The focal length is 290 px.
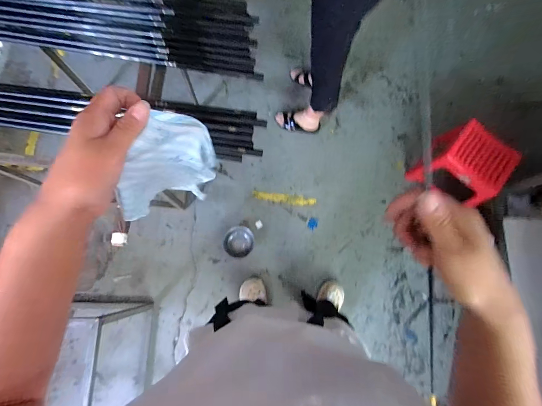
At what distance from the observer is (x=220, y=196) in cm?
130.9

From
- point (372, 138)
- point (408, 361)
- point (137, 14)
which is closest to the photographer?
point (137, 14)

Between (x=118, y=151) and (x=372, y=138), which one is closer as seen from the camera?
(x=118, y=151)

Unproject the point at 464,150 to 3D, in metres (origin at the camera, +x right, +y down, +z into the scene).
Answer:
(0.786, -0.212, 1.178)

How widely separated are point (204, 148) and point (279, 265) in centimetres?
101.7

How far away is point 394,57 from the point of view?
1.602 meters

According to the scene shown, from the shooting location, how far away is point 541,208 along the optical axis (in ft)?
3.775

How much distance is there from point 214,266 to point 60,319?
1.019 metres

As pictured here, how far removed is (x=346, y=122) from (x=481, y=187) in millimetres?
641

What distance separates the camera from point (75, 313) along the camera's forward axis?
120.6 centimetres

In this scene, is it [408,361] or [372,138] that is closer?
[408,361]

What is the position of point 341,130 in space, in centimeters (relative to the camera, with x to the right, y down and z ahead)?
(34.9, -36.2, 144.4)

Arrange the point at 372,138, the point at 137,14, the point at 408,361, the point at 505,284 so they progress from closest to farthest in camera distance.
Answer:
the point at 505,284 → the point at 137,14 → the point at 408,361 → the point at 372,138

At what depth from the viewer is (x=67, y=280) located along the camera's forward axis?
287 mm

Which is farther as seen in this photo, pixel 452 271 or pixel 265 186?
pixel 265 186

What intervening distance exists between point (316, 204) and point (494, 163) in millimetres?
730

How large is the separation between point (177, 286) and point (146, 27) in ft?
3.226

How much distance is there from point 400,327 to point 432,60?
4.281 ft

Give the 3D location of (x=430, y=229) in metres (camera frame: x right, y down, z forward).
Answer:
(0.137, 0.023, 0.248)

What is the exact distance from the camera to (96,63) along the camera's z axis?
145.1 cm

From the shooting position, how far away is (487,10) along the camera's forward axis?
1.680m

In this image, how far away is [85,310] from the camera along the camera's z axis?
3.971 feet

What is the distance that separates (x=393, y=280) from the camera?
128.2 centimetres
